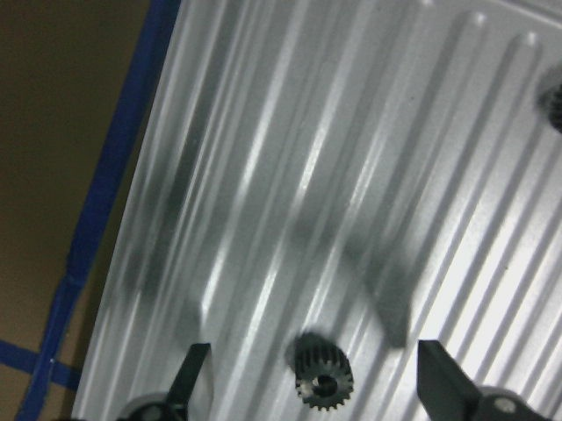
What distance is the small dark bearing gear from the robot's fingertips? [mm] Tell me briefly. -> Measured at the fingertips, my distance to the small dark bearing gear is 12 mm.
